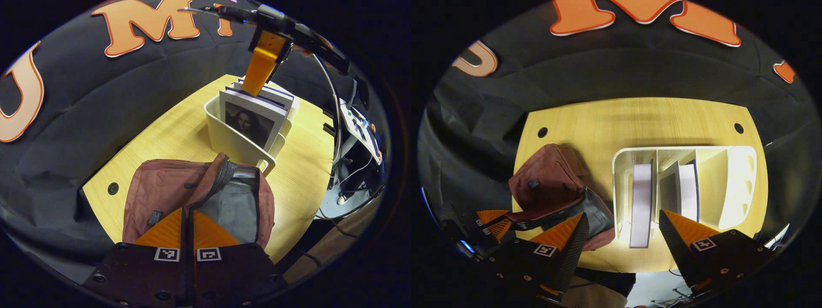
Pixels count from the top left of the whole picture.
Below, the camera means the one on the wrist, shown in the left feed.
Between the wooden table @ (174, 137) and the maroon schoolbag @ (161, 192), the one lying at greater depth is the wooden table.
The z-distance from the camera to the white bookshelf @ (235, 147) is 38.3 cm.
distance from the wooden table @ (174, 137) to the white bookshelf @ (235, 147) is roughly 26.9 cm
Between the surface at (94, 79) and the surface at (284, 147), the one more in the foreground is the surface at (94, 79).
